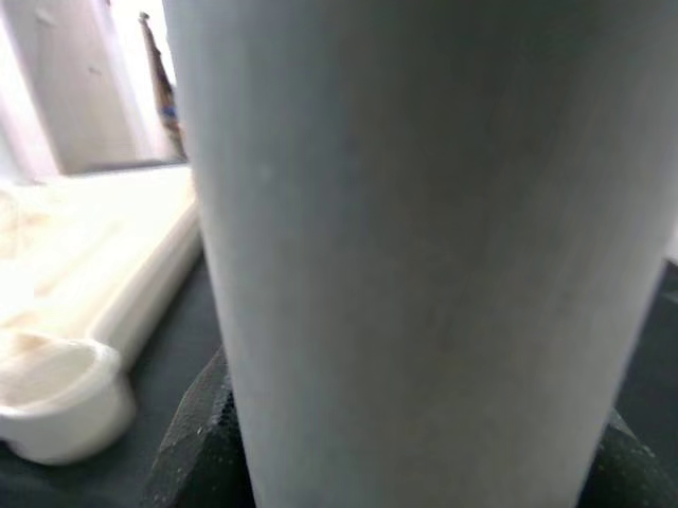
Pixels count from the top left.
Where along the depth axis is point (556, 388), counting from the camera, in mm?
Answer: Approximately 53 mm.
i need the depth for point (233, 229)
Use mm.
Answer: Approximately 52 mm.
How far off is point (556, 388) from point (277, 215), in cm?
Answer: Approximately 4.1 cm.
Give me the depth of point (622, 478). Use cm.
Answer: Approximately 6.2 cm.
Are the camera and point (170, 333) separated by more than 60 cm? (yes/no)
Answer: No.
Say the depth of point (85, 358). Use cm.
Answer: Approximately 25.9 cm.
